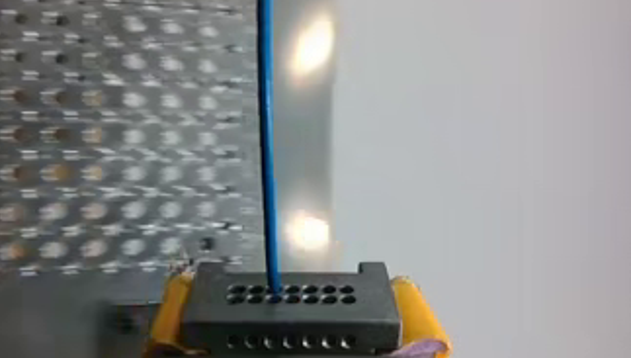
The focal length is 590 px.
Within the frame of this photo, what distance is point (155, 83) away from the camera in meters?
0.318

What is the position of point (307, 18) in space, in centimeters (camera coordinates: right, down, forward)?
(-0.5, -9.2, 34.5)

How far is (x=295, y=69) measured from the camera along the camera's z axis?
0.342 m

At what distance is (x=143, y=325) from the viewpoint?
1.009 feet

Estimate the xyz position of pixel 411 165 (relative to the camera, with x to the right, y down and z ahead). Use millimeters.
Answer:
(59, -8, 365)

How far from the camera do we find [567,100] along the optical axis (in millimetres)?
396

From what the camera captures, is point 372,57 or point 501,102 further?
point 501,102

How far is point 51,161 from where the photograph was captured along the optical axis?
30.2 centimetres

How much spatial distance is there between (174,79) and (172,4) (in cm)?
4.0

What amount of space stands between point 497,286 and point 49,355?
10.62 inches

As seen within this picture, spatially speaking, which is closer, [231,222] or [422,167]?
[231,222]

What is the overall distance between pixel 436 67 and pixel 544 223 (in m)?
0.124

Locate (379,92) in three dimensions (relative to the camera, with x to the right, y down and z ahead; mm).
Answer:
(39, -51, 359)

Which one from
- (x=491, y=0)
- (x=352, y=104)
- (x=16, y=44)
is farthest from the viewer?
(x=491, y=0)

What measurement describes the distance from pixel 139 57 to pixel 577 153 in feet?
0.925

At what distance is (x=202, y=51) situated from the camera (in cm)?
32.6

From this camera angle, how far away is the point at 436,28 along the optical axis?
37.0cm

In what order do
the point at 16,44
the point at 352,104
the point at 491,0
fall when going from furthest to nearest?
1. the point at 491,0
2. the point at 352,104
3. the point at 16,44

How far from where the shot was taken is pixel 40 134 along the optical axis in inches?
11.84

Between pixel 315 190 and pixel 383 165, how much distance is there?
4.7 cm

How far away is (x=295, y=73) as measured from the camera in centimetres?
34.2

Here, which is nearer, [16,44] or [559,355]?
[16,44]

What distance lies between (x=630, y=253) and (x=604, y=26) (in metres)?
0.152
